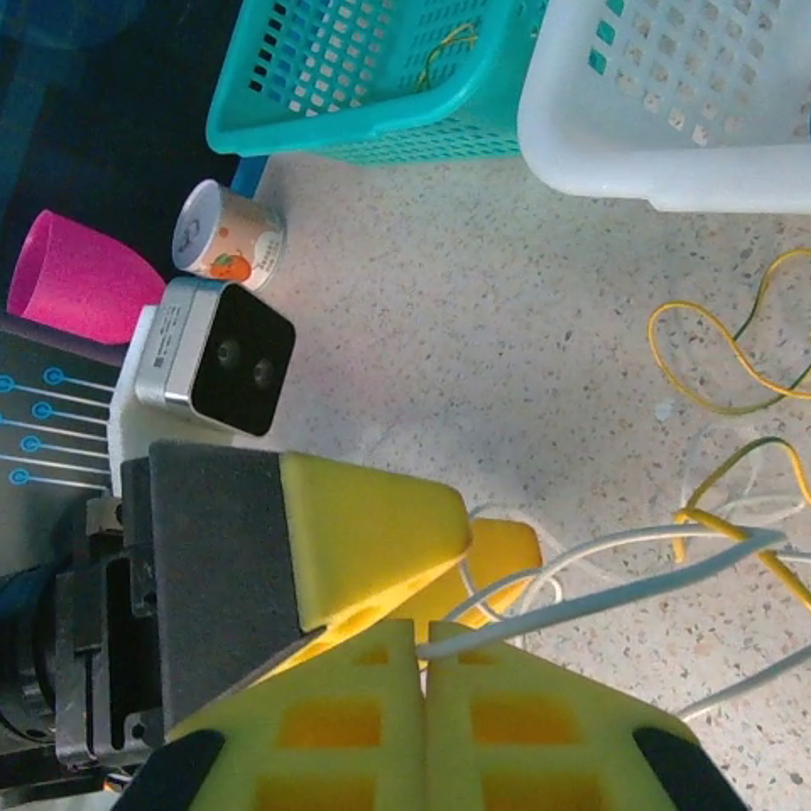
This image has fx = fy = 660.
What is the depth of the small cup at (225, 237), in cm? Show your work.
Actual span ≈ 8.9 cm
Endpoints: (180, 218), (278, 259)
Span in pixels = sqrt((278 - 180)^2 + (259 - 218)^2) = 106 px
Distance = focal length * actual span / span in pixels = 660 * 8.9 / 106 = 55.4 cm
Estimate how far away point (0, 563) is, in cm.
67.4
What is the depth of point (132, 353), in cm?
19.4
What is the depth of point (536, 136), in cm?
21.5
